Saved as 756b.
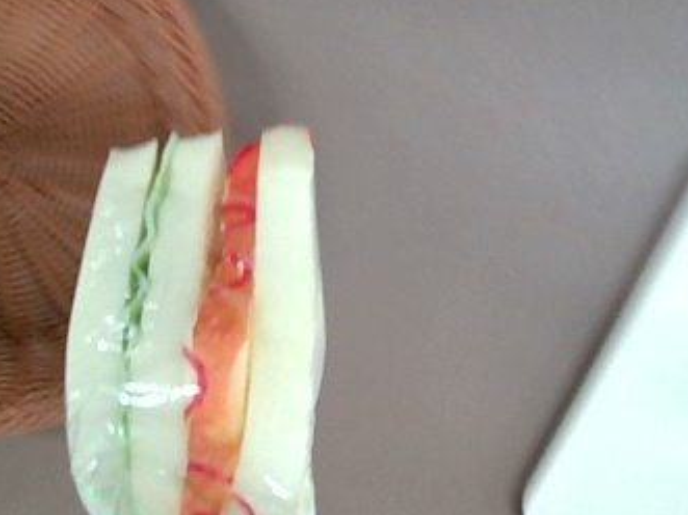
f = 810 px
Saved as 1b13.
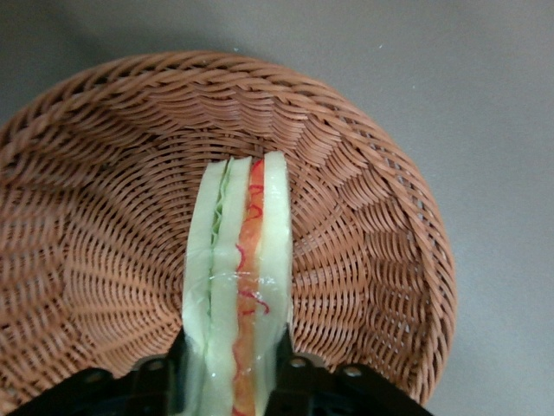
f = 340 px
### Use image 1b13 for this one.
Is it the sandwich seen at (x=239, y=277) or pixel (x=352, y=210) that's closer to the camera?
sandwich seen at (x=239, y=277)

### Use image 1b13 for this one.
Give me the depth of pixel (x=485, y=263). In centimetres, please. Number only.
24.2

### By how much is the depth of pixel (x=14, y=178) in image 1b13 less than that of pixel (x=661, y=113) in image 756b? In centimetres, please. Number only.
25.6

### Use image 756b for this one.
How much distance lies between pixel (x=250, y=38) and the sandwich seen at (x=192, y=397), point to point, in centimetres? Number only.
33.6

